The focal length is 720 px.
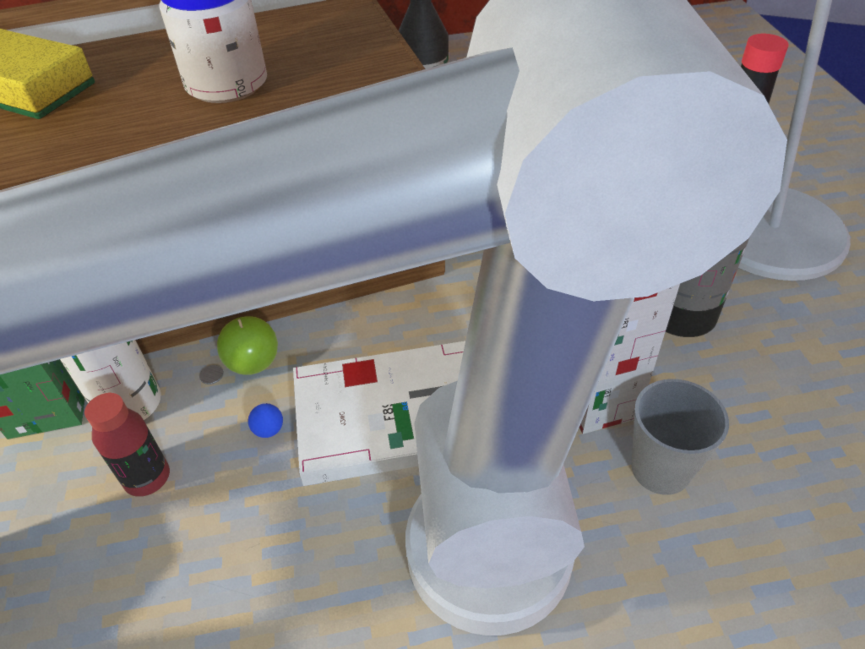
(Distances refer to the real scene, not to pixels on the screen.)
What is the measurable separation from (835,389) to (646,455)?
246mm

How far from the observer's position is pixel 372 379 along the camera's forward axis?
69.9cm

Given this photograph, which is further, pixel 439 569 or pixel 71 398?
pixel 71 398

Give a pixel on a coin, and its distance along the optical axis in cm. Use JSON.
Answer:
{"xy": [211, 374], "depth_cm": 73.5}

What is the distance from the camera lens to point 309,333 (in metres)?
0.772

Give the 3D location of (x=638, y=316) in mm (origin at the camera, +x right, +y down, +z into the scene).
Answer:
(162, -6, 567)

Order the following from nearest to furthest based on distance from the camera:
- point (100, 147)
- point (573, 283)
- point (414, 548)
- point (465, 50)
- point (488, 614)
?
point (573, 283), point (488, 614), point (414, 548), point (100, 147), point (465, 50)

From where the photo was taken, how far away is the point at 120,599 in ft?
1.905

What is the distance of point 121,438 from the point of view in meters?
0.588

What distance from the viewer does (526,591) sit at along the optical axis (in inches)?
21.24

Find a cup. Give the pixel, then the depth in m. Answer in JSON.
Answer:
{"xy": [677, 427], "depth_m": 0.639}

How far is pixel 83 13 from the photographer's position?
855 millimetres

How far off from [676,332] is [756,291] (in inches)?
4.74

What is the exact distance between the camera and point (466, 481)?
45.7 centimetres

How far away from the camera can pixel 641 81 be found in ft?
0.753

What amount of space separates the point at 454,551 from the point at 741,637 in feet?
0.831

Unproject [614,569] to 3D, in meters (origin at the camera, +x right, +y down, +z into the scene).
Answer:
(0.148, 0.199, 0.585)

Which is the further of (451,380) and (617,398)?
(451,380)

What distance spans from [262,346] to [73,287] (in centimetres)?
41.7
